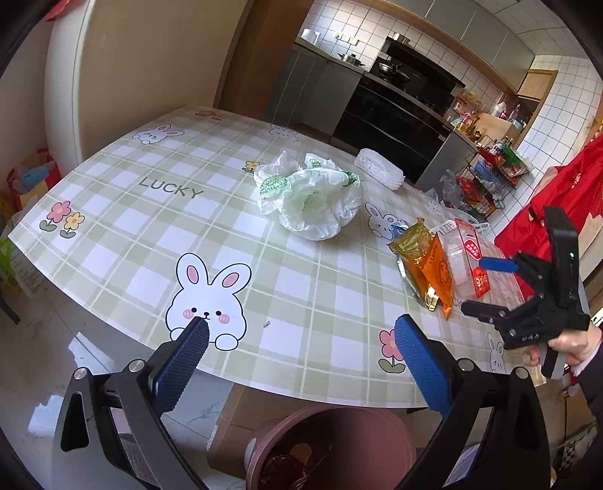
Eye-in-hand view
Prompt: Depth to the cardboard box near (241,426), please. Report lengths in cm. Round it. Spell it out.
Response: thirty-nine centimetres

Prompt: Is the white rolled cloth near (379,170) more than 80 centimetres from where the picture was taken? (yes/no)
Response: no

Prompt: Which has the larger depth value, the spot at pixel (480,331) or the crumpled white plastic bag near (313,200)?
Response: the spot at pixel (480,331)

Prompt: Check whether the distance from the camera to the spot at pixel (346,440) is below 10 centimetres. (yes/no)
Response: no

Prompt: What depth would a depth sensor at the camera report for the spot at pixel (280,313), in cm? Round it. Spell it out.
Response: twenty-one centimetres

